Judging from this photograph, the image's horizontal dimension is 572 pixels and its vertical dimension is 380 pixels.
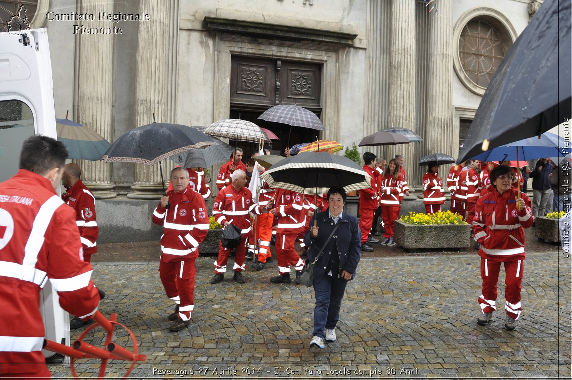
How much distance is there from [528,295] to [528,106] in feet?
18.6

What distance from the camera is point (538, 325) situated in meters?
5.17

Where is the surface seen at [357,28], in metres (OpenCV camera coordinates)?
(2.05, -4.64, 12.47)

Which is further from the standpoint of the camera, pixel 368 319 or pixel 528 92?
pixel 368 319

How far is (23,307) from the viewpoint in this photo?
7.65 feet

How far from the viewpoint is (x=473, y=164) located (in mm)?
10383

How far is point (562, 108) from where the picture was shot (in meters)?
1.71

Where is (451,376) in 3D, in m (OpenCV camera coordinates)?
(1.50, 1.69, 3.93)

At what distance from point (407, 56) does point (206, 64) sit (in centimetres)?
557

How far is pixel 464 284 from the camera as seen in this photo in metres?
6.83

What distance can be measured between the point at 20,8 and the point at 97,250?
19.9ft

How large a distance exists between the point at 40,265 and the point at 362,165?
1008 centimetres

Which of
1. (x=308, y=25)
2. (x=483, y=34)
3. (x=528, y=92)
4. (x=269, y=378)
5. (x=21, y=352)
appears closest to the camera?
(x=528, y=92)

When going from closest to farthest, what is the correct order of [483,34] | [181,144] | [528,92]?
1. [528,92]
2. [181,144]
3. [483,34]

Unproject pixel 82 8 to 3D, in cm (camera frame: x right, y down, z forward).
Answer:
(-474, -421, 1009)

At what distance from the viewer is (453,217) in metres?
9.51

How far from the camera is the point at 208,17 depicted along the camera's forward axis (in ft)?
35.6

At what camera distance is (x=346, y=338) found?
4770mm

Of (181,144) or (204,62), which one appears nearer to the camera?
(181,144)

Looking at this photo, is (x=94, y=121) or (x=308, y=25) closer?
(x=94, y=121)

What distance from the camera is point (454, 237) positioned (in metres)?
9.20

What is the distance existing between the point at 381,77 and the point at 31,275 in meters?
11.6

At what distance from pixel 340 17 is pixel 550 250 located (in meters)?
8.03
